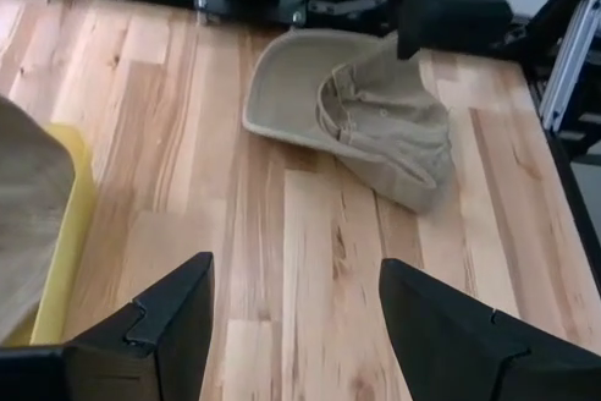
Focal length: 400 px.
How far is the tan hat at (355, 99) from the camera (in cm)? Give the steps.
Physical size: about 22.3 cm
Edges: (262, 55), (449, 145)
Size in pixels = sqrt((449 - 262)^2 + (145 - 55)^2) = 208 px
Depth = focal length * physical size / size in pixels = 400 * 22.3 / 208 = 42.9 cm
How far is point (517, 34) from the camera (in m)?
0.539
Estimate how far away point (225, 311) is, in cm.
32.5
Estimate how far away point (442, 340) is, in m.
0.077
